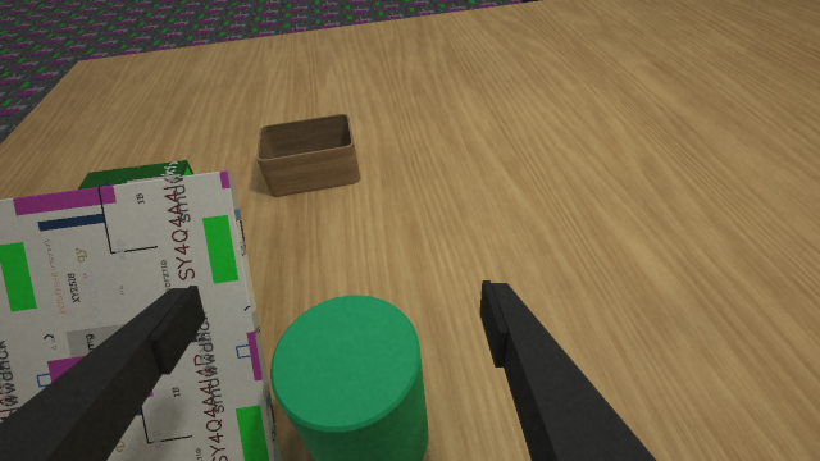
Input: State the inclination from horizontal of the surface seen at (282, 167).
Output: Approx. 90°.
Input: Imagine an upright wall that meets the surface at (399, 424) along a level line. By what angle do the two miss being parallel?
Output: Approx. 0°.
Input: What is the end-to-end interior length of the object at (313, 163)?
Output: Approx. 2.4 inches.
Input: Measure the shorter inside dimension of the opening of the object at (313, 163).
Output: Approx. 1.7 inches.
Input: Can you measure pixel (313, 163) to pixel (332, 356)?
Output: Approx. 7.1 inches.
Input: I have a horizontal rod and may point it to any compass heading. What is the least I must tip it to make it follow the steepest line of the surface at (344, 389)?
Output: Approx. 0°.
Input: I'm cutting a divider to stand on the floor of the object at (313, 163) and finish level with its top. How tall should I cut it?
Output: Approx. 1.1 inches.
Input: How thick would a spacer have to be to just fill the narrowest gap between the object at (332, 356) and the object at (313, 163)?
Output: Approx. 5.9 inches.
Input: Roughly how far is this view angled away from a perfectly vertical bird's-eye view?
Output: Approx. 46°.
